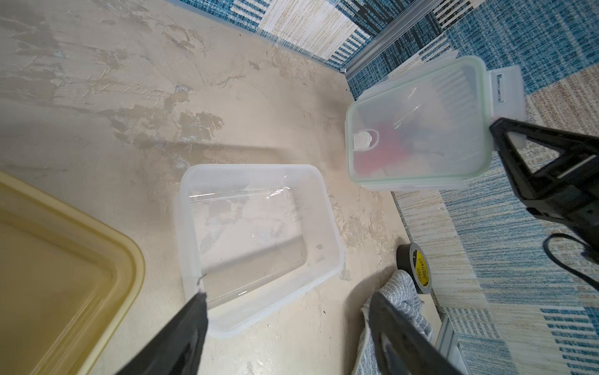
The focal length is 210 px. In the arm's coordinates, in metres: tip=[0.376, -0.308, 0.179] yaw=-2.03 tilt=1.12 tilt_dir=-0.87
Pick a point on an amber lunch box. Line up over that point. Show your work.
Amber lunch box: pixel (58, 275)
Spot straight below the gripper: (186, 302)
Offset right in the picture ≈ -0.096 m
Offset up in the picture ≈ 0.016 m
Picture right, in the arm's axes = (cos(yaw), sin(yaw)) = (cos(-2.03), sin(-2.03)) = (-0.443, -0.896)
Picture up, in the arm's axes = (-sin(yaw), cos(yaw)) = (0.896, -0.443)
Move = offset right × picture right + offset up × picture up = -0.096 × (-0.443, -0.896) + 0.016 × (0.896, -0.443) = (0.057, 0.079) m
New position = tip + move = (0.376, -0.308) + (0.057, 0.079) = (0.433, -0.229) m
Distance to move = √(0.057² + 0.079²) = 0.097 m
Lined up before the move (within 0.02 m)? 0.097 ≥ 0.02, so no
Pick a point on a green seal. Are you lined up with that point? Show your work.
Green seal: pixel (486, 119)
Spot straight below the gripper: (186, 302)
Offset right in the picture ≈ 0.224 m
Offset up in the picture ≈ 0.174 m
Picture right, in the arm's axes = (cos(yaw), sin(yaw)) = (cos(-2.03), sin(-2.03)) = (-0.443, -0.896)
Picture up, in the arm's axes = (-sin(yaw), cos(yaw)) = (0.896, -0.443)
Move = offset right × picture right + offset up × picture up = 0.224 × (-0.443, -0.896) + 0.174 × (0.896, -0.443) = (0.057, -0.278) m
New position = tip + move = (0.376, -0.308) + (0.057, -0.278) = (0.433, -0.586) m
Distance to move = √(0.057² + (-0.278)²) = 0.284 m
Lined up (within 0.02 m)? 0.284 ≥ 0.02, so no
